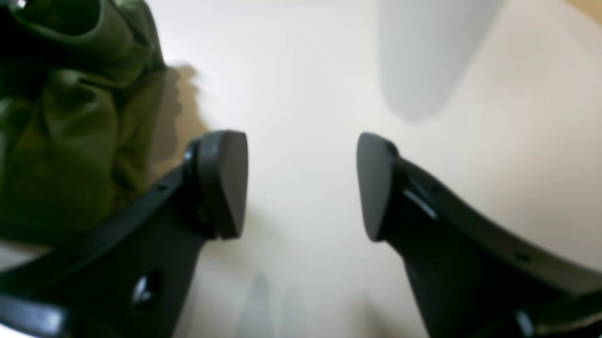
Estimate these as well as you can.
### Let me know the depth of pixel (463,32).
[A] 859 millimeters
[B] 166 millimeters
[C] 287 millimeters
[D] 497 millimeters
C

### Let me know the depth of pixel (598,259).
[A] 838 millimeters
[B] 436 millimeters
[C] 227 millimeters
C

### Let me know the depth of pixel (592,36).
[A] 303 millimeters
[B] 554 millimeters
A

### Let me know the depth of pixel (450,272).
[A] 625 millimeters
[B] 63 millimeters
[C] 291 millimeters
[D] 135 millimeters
B

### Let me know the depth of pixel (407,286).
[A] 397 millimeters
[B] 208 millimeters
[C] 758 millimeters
B

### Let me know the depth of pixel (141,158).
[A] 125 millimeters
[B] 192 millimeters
B

